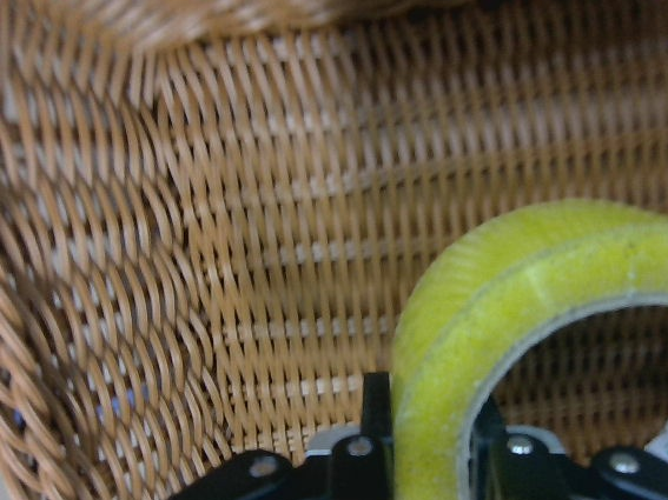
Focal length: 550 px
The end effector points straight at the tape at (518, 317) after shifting 16 millimeters to the right and 40 millimeters up.
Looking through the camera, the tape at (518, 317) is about 111 millimeters away.
